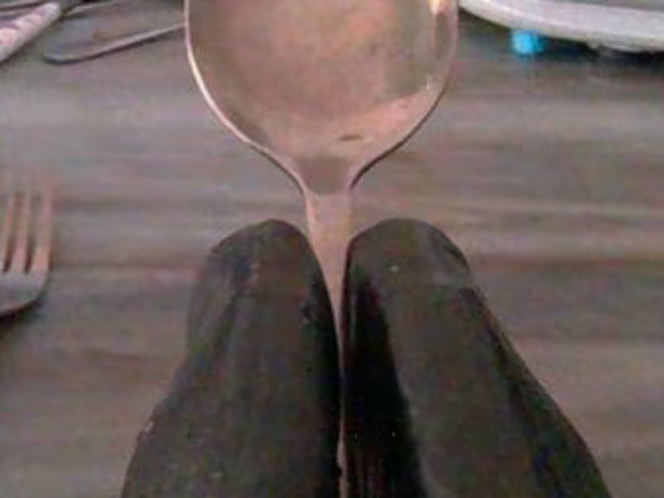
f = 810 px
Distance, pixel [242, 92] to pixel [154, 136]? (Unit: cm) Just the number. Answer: 18.9
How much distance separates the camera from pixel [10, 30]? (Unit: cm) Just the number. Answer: 35.8
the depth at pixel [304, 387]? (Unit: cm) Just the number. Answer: 6.8
